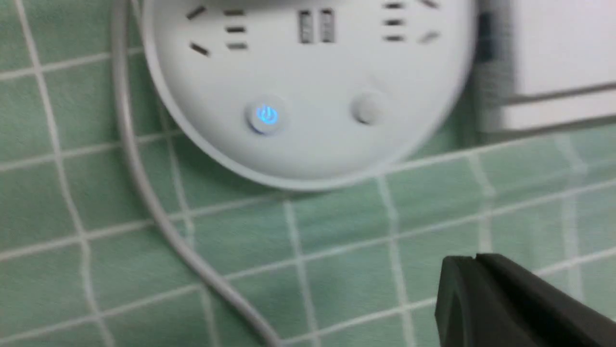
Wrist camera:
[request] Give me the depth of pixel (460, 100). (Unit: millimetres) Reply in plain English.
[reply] The estimated depth of pixel (460, 100) from the camera is 220 millimetres.
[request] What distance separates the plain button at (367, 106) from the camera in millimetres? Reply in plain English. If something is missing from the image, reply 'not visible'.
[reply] The depth at the plain button at (367, 106) is 183 millimetres.
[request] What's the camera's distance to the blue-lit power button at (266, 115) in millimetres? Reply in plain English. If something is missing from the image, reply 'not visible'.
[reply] The depth of the blue-lit power button at (266, 115) is 178 millimetres.
